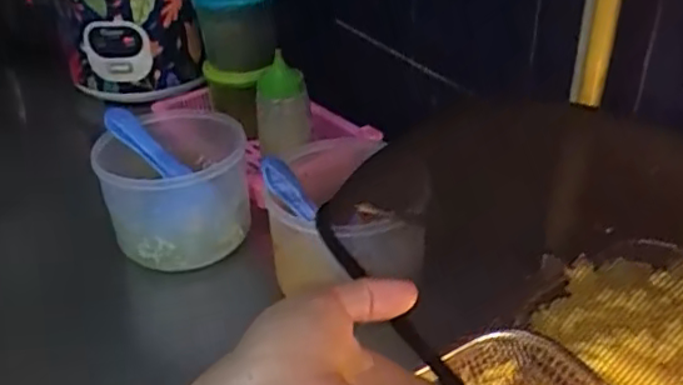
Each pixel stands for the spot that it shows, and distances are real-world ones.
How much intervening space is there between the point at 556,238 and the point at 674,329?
182 millimetres

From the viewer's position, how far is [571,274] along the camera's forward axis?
2.077 ft

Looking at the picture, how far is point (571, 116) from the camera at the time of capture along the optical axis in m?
0.606

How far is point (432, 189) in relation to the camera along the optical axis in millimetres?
586

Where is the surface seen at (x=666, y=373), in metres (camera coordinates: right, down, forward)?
(0.240, 0.134, 0.517)

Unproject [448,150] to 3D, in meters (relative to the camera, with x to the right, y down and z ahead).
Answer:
(0.084, -0.033, 0.547)

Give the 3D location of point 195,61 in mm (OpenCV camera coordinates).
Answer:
(-226, -203, 1084)

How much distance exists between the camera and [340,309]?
28.7 cm

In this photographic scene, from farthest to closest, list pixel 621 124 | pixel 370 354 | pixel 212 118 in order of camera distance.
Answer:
pixel 212 118, pixel 621 124, pixel 370 354

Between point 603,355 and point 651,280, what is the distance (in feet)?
0.348

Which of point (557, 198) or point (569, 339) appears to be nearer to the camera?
point (569, 339)

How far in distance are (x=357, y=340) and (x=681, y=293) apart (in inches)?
15.93

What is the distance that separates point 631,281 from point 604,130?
0.449 ft

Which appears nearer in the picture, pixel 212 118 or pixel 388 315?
pixel 388 315

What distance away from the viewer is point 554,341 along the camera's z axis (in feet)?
1.828

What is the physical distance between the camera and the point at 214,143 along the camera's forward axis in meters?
0.864

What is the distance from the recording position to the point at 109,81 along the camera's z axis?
3.704 feet

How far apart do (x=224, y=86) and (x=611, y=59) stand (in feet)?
1.725

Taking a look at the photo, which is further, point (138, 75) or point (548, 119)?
point (138, 75)

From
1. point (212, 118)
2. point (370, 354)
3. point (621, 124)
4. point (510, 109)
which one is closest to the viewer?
point (370, 354)

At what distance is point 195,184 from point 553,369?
0.386 metres

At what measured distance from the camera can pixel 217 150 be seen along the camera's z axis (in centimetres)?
86.8

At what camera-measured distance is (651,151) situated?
66.3 cm
